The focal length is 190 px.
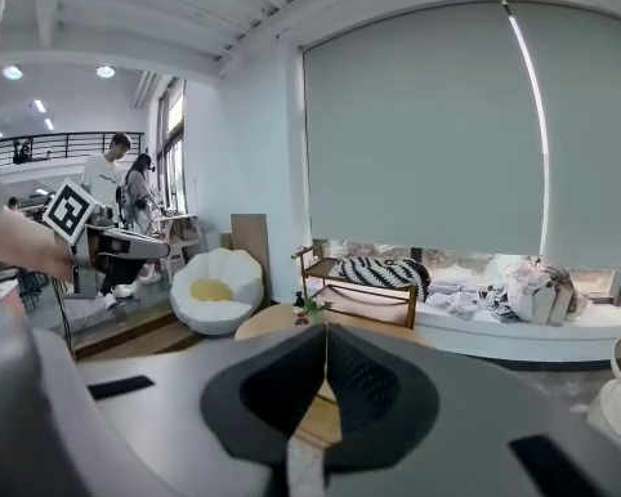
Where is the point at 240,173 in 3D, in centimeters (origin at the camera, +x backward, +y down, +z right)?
(-190.4, -76.9, -73.8)

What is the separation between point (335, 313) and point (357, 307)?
165 mm

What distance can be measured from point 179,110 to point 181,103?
0.14m

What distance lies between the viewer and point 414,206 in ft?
3.88

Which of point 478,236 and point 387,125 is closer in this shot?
point 478,236

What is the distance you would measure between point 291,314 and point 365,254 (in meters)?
1.03

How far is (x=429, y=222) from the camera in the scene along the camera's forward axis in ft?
3.76

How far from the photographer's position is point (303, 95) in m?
1.47

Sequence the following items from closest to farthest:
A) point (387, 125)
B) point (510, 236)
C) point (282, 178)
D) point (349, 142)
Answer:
point (510, 236), point (387, 125), point (349, 142), point (282, 178)

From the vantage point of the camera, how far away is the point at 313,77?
1.36 m

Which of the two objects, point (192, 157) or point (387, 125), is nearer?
point (387, 125)

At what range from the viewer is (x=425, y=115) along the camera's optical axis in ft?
3.18

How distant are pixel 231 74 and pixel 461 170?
252.1 centimetres

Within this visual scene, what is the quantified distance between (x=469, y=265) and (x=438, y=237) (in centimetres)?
54.5

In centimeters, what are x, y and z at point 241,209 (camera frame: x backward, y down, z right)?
(-201.3, -40.8, -73.5)

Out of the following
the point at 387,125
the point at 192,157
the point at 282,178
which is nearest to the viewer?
the point at 387,125

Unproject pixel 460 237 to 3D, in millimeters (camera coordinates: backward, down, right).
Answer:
(-1045, -57, 953)

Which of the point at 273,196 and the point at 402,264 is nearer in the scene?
the point at 402,264

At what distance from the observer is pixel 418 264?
981 millimetres

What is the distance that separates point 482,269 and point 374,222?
3.266 feet

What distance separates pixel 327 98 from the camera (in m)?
1.34

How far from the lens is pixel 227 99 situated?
1.81 metres

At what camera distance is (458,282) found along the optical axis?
1.15 metres
